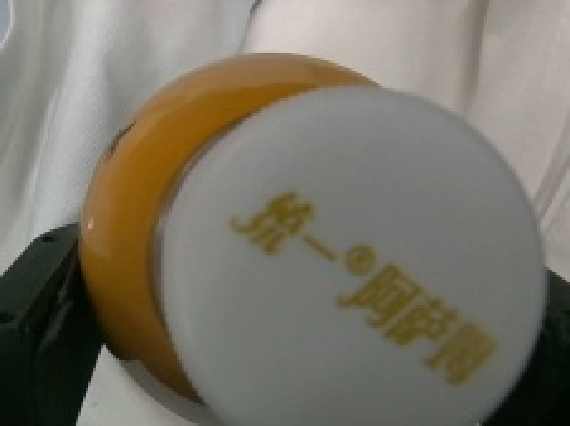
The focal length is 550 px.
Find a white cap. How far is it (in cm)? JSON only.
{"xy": [351, 276], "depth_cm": 5.4}
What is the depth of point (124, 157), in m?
0.08
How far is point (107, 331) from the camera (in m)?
0.09
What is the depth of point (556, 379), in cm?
7.2
